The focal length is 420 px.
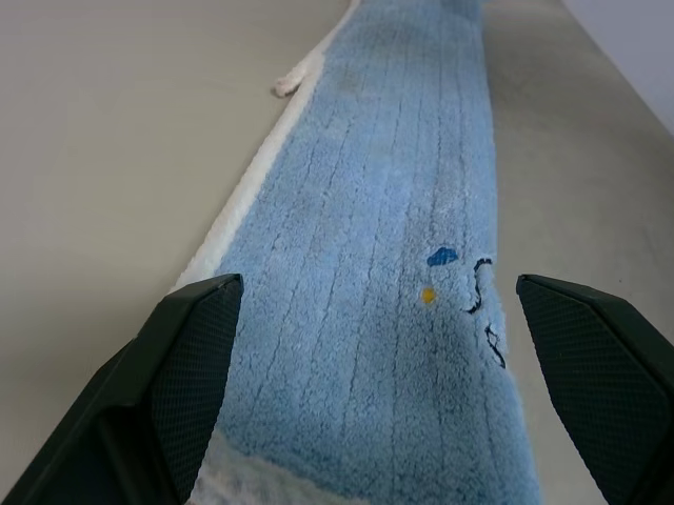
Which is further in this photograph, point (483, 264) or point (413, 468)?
point (483, 264)

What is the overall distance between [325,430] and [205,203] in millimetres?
96

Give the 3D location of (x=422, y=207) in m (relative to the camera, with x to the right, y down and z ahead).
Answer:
(0.033, -0.018, 0.162)

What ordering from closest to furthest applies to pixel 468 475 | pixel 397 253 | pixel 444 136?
pixel 468 475, pixel 397 253, pixel 444 136

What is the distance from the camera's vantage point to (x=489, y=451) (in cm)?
10.0

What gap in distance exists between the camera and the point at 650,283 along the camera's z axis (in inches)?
6.58

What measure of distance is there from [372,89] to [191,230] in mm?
126

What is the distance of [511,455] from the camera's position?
100mm

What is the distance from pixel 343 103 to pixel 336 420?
15.4cm

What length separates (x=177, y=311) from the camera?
7.4cm

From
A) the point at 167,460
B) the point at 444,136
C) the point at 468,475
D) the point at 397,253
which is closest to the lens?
the point at 167,460

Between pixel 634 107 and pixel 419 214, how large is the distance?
0.200 meters

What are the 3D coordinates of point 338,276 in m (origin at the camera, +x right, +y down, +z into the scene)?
(0.001, 0.007, 0.132)

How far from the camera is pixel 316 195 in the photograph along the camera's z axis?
6.16 inches

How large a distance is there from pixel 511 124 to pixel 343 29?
121mm

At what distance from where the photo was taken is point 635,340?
0.067 m

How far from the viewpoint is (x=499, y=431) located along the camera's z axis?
0.338ft

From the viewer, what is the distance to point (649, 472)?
0.062 metres

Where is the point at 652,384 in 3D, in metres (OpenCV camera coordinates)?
(0.047, 0.019, 0.061)

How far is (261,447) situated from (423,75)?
21.3cm

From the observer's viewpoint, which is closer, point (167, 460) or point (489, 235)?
point (167, 460)

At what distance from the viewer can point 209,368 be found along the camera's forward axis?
80mm

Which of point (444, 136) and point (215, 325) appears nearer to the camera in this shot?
point (215, 325)
